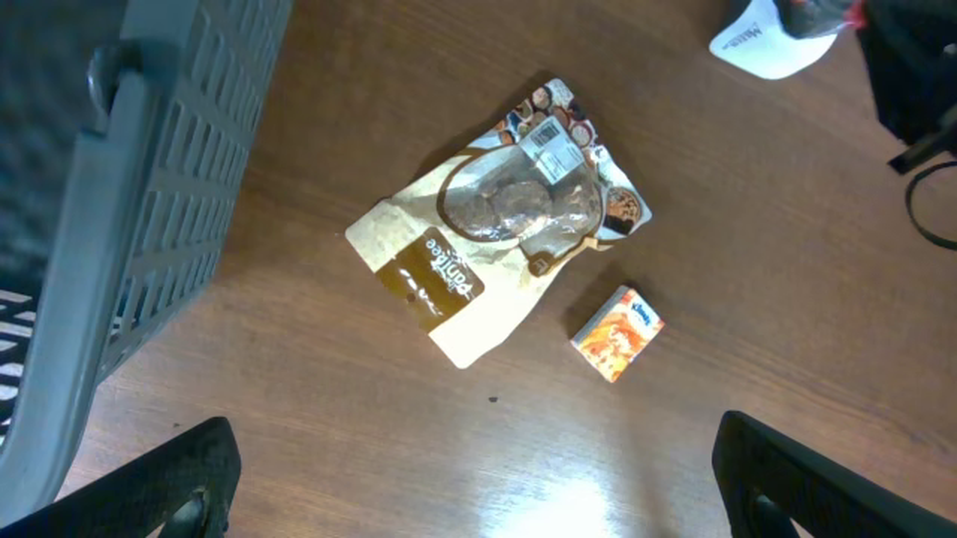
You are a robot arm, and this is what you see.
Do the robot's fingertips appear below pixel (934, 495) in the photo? No
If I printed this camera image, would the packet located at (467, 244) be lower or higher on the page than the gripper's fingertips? Higher
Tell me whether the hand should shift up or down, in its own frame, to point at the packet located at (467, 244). Down
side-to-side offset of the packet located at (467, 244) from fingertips 1.2 centimeters to the left
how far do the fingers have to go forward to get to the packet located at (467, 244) About 30.5 centimeters
